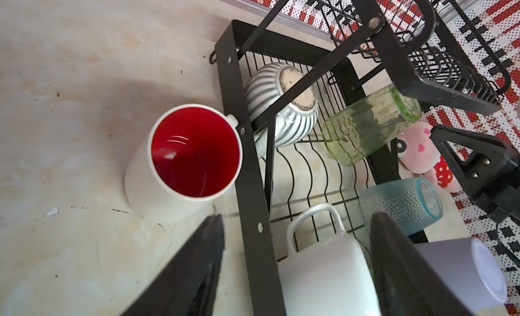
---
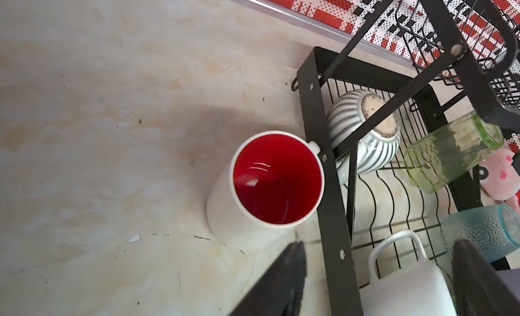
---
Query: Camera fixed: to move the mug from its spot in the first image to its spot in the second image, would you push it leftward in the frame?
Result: no
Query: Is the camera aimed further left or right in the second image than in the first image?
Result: left
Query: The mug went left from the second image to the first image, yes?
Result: yes
